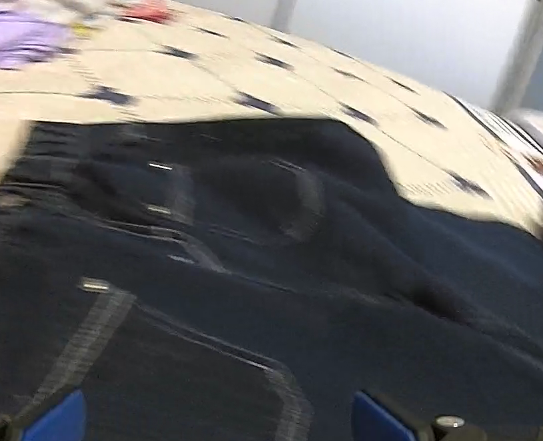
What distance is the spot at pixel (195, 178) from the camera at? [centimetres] 36.9
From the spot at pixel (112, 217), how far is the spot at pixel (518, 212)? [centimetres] 53.6
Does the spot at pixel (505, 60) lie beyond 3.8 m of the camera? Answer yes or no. No
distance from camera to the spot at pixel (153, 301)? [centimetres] 23.2
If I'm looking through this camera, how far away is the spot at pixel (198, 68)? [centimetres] 72.2
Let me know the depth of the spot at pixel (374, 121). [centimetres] 76.2
